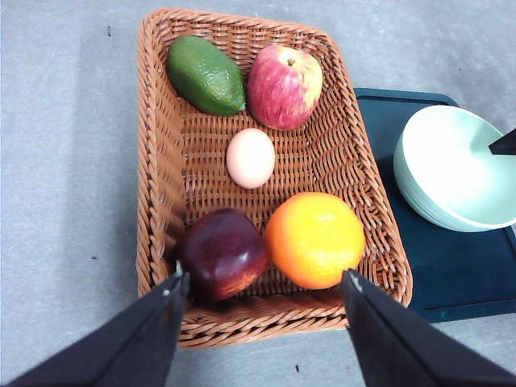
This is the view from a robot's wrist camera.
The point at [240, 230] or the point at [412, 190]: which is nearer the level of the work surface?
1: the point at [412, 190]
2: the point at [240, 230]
1
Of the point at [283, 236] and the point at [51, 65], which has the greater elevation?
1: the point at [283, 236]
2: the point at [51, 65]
1
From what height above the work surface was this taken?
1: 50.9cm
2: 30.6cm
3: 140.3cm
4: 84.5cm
2
